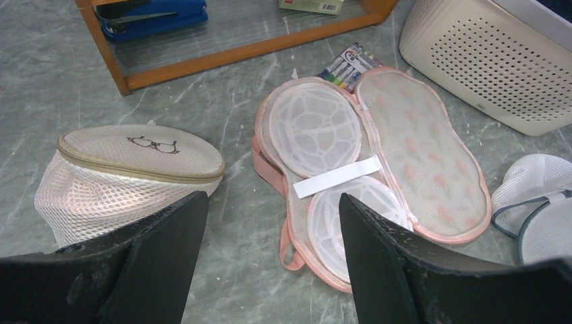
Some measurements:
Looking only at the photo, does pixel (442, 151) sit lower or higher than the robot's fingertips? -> Higher
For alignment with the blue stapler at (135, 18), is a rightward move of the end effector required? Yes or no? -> No
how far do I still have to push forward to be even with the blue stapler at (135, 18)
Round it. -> 13 inches
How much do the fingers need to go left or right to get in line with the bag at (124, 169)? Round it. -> Left by 5 inches
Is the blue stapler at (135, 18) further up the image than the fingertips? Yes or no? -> Yes
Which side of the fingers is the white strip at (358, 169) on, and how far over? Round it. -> Right by 4 inches
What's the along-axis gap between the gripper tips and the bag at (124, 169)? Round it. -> 3 inches
